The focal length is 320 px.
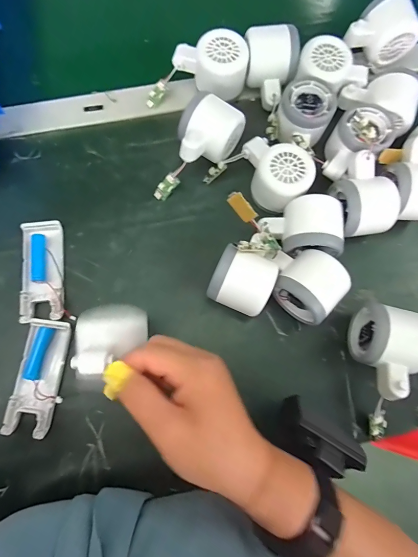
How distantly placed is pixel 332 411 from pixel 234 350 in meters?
0.111

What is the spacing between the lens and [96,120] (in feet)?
1.257

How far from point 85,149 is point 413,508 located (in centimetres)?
129.8

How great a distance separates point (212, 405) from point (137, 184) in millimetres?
260

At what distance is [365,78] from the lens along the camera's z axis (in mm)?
367

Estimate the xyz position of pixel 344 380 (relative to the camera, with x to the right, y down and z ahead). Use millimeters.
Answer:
(137, 104, 322)

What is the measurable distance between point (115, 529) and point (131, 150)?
363 millimetres

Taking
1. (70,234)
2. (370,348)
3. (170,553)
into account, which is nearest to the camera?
(170,553)

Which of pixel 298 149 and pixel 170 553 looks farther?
pixel 298 149

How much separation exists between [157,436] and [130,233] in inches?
8.74

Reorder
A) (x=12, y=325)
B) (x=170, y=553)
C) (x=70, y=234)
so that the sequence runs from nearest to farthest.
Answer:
(x=170, y=553)
(x=12, y=325)
(x=70, y=234)

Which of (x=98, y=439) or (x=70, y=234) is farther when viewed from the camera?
(x=70, y=234)

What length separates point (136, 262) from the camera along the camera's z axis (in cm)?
34.5

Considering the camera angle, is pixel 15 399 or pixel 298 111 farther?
pixel 298 111

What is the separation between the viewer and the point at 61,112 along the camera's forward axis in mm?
377

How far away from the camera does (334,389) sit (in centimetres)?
32.0

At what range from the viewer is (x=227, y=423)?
0.673 feet

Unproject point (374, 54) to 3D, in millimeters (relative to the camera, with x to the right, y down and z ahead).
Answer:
(201, -271, 386)

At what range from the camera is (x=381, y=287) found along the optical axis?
13.71 inches

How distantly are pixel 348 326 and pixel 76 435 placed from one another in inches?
11.46

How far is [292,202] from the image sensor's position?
0.326m

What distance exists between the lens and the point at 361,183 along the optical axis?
12.76 inches

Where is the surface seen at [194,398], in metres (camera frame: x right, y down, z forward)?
(-0.010, 0.078, 0.208)
